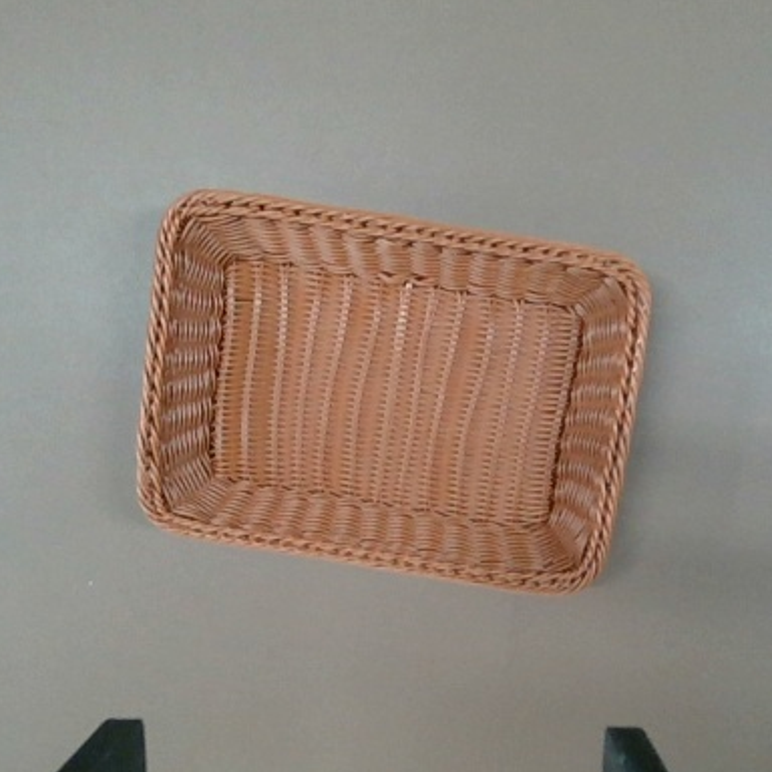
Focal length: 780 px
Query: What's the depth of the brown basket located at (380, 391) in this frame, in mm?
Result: 606 millimetres.
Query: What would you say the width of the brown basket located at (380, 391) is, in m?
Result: 0.242 metres.
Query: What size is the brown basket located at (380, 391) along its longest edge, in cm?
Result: 34.4 centimetres.
